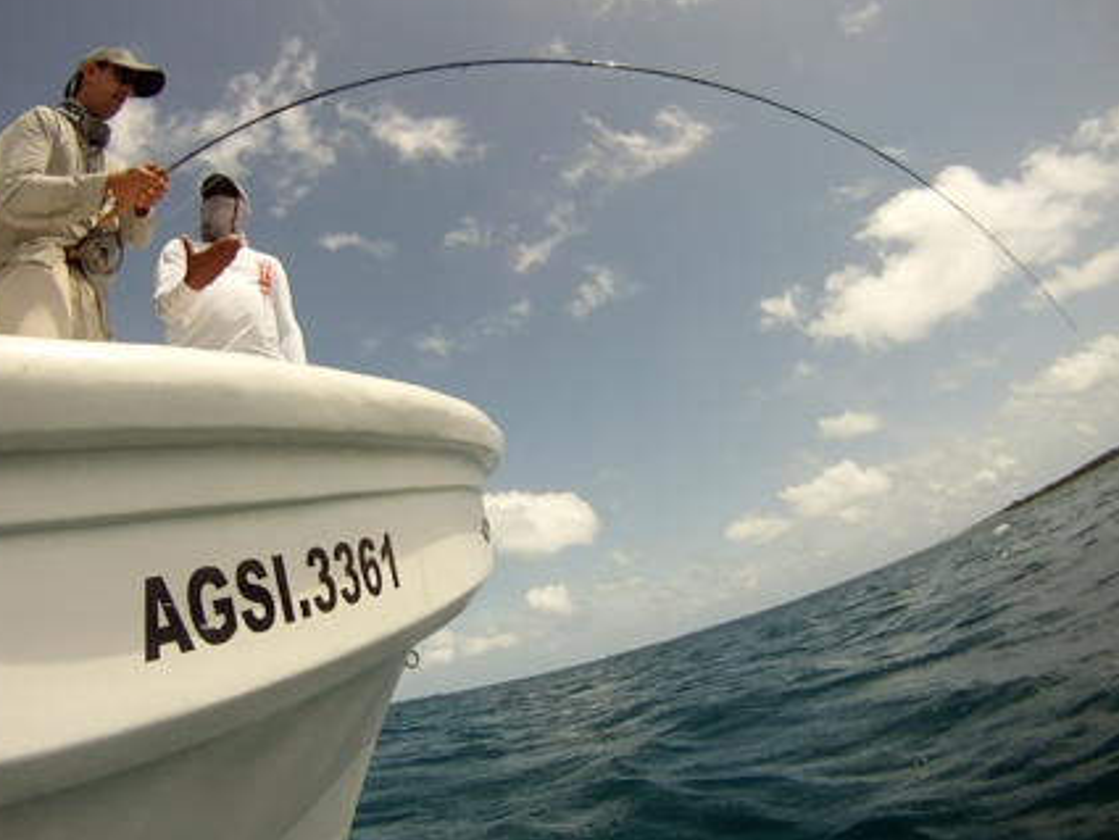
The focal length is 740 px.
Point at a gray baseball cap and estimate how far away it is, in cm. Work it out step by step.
Pixel: (127, 61)
Endpoints: (77, 64), (167, 77)
Size in the image = √((167 - 77)² + (77 - 64)²) = 91 px
Physical size ≈ 29.8 cm
Depth = focal length × physical size / size in the image = 740 × 29.8 / 91 = 242.3 cm
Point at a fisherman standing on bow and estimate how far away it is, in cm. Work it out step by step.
Pixel: (61, 209)
Endpoints: (14, 333), (122, 51)
Size in the image = √((122 - 14)² + (333 - 51)²) = 302 px
Physical size ≈ 86.7 cm
Depth = focal length × physical size / size in the image = 740 × 86.7 / 302 = 212.4 cm
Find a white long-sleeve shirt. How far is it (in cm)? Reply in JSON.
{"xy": [38, 206], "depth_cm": 202.8}
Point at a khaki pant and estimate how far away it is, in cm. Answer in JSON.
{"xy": [43, 304], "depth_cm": 209.2}
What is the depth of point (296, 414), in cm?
147.3
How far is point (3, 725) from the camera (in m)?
1.070
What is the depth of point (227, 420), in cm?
136.1
